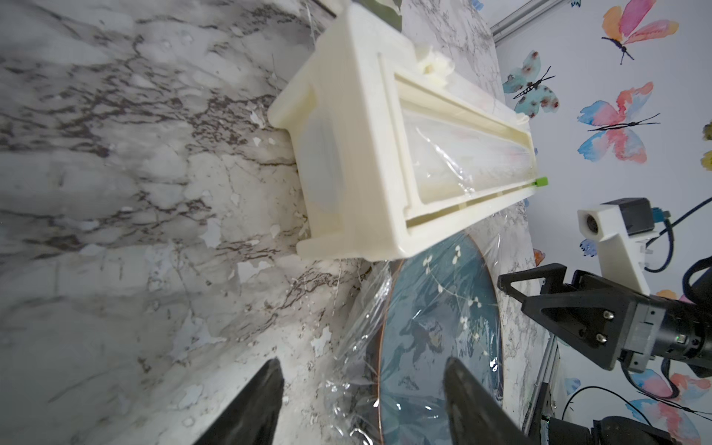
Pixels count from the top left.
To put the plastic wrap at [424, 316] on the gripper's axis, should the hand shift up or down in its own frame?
Down.

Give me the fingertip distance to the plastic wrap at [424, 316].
Approximately 4.9 inches.

